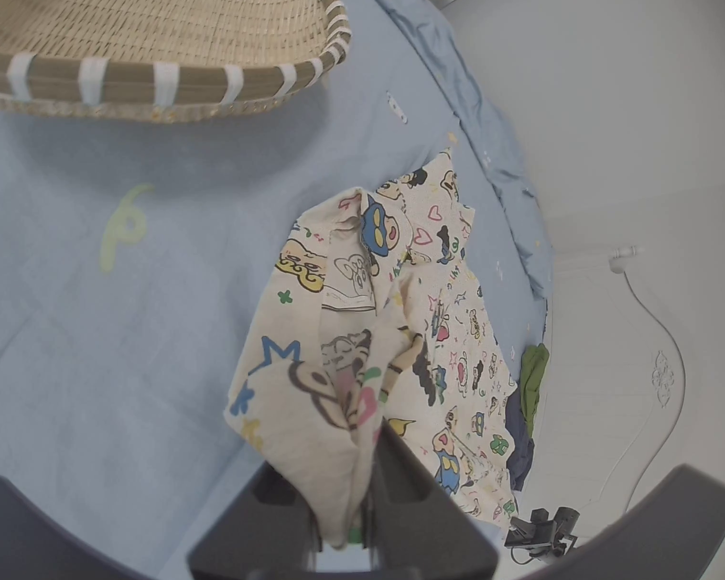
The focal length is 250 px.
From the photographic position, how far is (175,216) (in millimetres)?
115

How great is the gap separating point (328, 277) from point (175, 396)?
11.5cm

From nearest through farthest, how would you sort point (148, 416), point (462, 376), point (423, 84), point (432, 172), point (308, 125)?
1. point (148, 416)
2. point (308, 125)
3. point (432, 172)
4. point (462, 376)
5. point (423, 84)

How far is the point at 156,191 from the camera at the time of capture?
0.348 feet

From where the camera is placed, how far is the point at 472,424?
0.359 m

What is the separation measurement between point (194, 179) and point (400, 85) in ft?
1.199

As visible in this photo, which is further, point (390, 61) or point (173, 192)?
point (390, 61)

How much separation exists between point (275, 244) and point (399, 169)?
19.4cm

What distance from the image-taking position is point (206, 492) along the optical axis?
11.0 centimetres

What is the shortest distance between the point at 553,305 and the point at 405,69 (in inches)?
50.66

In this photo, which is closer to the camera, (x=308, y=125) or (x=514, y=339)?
(x=308, y=125)

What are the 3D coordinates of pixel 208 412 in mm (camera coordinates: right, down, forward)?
(-88, 73, 121)

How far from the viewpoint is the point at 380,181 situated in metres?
0.247

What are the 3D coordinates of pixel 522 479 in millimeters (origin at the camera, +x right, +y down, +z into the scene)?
(506, 586, 587)

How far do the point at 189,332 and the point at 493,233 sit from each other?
1.983 feet

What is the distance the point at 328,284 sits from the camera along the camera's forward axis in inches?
6.07

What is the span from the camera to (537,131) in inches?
46.37

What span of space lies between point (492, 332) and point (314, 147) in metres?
0.421

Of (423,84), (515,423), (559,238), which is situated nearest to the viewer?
(423,84)

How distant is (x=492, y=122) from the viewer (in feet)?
1.724

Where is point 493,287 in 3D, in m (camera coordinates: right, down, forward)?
(0.279, -0.003, 0.498)

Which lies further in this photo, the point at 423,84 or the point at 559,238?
the point at 559,238

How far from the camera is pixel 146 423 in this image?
3.73 inches
